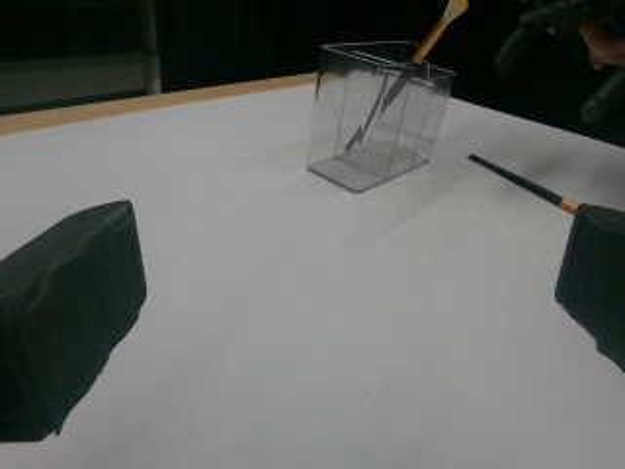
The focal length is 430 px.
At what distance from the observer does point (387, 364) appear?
20.3 cm

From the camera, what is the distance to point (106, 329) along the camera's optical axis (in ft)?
0.248

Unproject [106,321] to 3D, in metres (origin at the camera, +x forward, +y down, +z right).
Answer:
(0.075, 0.015, -0.036)

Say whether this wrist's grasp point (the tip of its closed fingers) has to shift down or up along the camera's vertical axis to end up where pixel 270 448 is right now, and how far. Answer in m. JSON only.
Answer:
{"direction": "down", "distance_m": 0.080}

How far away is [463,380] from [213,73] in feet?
6.607

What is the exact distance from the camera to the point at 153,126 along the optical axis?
0.418 metres

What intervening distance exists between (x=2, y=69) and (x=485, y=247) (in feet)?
5.654

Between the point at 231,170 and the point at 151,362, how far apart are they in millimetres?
202

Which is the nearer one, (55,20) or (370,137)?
(370,137)

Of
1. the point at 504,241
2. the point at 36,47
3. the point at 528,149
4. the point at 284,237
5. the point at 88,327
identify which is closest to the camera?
the point at 88,327

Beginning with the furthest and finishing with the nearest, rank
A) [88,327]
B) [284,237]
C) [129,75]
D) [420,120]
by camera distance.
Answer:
[129,75], [420,120], [284,237], [88,327]

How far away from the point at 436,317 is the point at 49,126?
1.314 feet

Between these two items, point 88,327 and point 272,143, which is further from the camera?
point 272,143

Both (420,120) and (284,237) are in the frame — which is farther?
(420,120)

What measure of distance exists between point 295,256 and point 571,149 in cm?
42.8

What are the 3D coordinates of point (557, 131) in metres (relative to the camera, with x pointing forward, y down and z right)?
(0.572, -0.141, 0.336)

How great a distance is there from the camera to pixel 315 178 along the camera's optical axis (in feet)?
1.185

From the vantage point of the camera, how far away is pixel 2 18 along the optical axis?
1.391 meters

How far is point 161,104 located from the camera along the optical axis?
0.520m

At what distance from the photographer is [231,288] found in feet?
0.772

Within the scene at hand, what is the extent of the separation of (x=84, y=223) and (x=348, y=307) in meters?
0.174

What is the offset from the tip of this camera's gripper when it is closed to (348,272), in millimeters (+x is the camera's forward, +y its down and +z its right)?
(148, 21, 10)

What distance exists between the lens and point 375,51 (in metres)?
0.375

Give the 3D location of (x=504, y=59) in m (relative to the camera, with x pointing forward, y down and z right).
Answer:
(0.389, -0.162, 0.179)

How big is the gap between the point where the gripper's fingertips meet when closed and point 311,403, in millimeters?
99

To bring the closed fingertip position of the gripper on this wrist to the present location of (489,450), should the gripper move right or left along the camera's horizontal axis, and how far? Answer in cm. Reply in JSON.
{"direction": "right", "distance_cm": 6.1}

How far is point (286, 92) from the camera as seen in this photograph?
568 mm
